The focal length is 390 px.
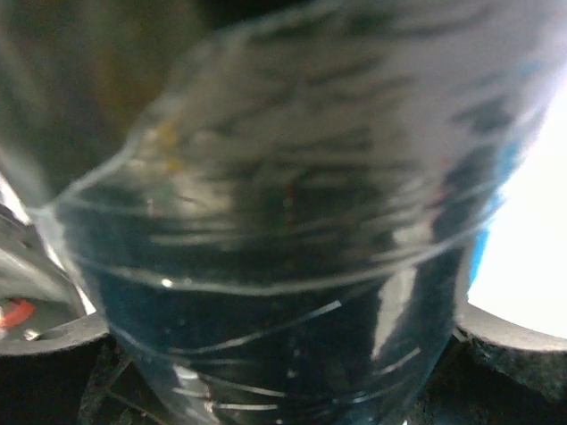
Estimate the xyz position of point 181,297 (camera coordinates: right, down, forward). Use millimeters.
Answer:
(-16, 13, 60)

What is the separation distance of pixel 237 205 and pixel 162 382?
1.70 inches

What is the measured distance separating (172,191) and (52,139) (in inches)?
0.71

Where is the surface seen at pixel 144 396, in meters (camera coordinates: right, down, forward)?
(-0.030, 0.040, 0.083)

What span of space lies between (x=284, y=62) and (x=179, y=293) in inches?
1.46

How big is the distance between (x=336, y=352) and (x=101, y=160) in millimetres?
47

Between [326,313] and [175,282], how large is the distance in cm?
2.4

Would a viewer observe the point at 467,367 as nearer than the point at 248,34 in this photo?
No

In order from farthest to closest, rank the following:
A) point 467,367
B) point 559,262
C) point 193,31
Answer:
point 559,262, point 467,367, point 193,31

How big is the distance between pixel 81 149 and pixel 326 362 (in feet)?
0.164

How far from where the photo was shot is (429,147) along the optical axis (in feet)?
0.185

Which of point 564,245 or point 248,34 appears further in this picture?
point 564,245

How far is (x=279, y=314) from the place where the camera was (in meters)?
0.060

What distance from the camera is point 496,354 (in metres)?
0.059

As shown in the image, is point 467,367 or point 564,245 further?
point 564,245

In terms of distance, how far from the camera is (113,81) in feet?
0.159

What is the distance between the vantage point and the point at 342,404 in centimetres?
7.0

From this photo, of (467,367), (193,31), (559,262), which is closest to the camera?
(193,31)

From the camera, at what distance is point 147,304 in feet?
0.207

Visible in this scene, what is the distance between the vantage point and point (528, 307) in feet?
1.399

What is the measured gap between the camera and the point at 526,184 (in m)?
0.520

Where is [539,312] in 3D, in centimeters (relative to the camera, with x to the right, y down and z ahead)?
(28.8, 11.3, 42.1)

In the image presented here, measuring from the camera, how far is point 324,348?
64mm
